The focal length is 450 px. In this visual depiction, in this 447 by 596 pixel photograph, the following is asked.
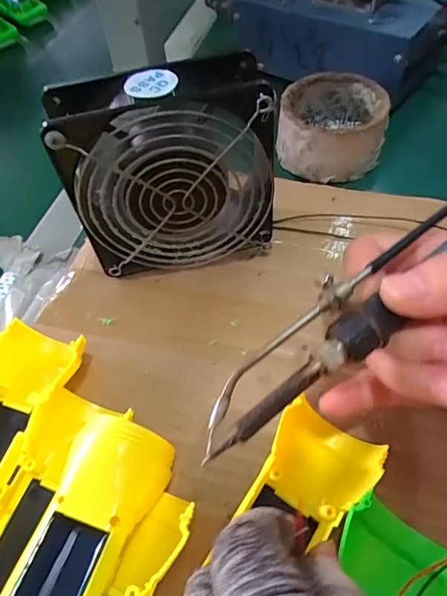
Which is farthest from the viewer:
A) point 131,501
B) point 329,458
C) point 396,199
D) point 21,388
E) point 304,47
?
point 304,47

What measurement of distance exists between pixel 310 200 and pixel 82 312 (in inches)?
7.45

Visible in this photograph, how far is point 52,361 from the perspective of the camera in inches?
10.82

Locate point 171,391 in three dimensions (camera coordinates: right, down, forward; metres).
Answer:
(-0.031, 0.055, 0.264)

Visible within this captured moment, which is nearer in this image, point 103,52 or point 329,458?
point 329,458

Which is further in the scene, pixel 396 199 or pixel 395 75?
pixel 395 75

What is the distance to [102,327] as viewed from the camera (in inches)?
11.54

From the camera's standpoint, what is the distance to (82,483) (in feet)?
0.675

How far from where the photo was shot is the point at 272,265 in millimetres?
311

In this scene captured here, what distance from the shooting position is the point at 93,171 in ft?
0.794

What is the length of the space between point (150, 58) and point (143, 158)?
0.251m

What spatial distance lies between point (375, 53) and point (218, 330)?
0.284 m

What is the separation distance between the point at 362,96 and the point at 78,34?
0.921 ft

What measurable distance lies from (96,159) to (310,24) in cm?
28.8

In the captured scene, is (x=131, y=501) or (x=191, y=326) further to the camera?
(x=191, y=326)

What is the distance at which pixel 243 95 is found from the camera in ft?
0.745

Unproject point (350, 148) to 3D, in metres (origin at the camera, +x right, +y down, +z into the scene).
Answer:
(0.097, -0.115, 0.342)

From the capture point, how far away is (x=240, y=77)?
25.4 cm

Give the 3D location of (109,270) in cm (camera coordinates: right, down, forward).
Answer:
(-7.9, -1.9, 30.7)

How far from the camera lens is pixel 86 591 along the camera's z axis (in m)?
0.190

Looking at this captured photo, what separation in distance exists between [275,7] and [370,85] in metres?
0.145

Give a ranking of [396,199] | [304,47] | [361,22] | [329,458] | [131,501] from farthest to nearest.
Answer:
[304,47] → [361,22] → [396,199] → [329,458] → [131,501]

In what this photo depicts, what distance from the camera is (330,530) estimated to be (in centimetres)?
19.8
